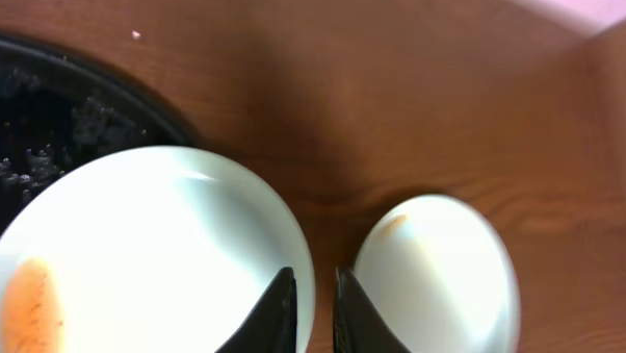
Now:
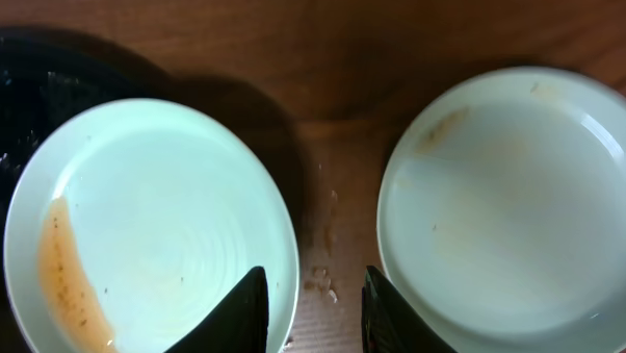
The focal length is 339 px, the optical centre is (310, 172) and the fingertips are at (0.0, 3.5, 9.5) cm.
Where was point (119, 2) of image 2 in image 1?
[171, 60]
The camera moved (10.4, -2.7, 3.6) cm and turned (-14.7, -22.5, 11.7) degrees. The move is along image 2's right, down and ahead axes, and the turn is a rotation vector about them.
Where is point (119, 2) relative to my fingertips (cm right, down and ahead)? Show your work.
Same point in image 1: (171, 60)
Lens distortion: small
With the camera's turn undone = (171, 60) rotated by (14.7, 22.5, -11.7) degrees = (275, -12)
Disparity in x = 275 - 119 = 156 px
Pixels from centre = 275 - 310 = -35 px
Depth = (focal length × move right - pixels from centre × move ahead) / disparity = (339 × 10.4 - (-35) × 3.6) / 156 = (3525.6 - (-126)) / 156 = 3651.6 / 156 = 23.4 cm
Right of the camera ≈ -13.4 cm
Down from the camera ≈ -11.8 cm
Offset = (right, down, depth) - fingertips = (-13.4, -11.8, 23.4) - (0.0, 3.5, 9.5) = (-13.4, -15.3, 13.9) cm
Between the fingers? no
